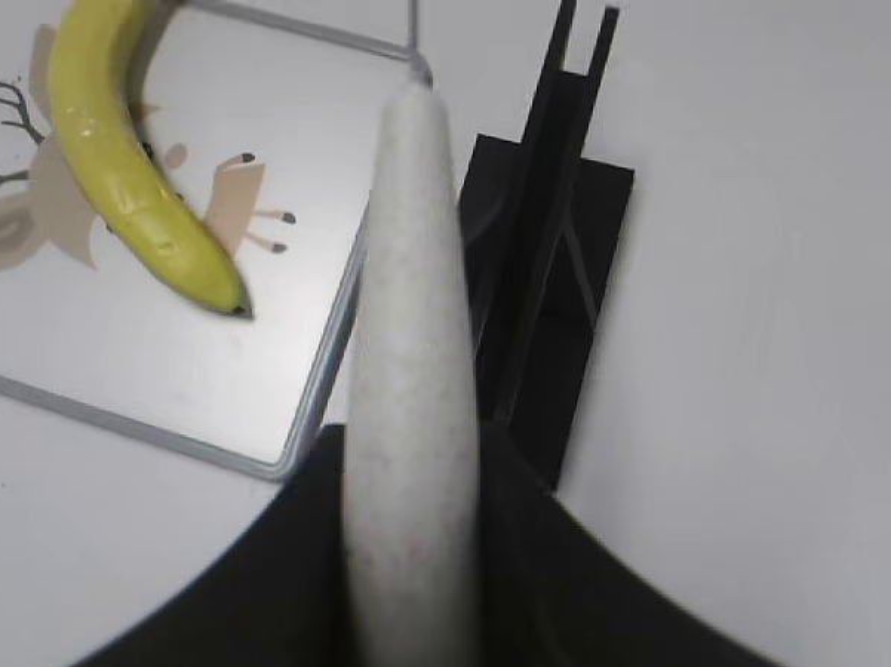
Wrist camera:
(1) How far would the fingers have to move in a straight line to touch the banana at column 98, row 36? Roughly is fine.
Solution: About 0.32 m.
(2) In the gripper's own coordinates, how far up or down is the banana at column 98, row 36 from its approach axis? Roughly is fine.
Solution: 0.06 m up.
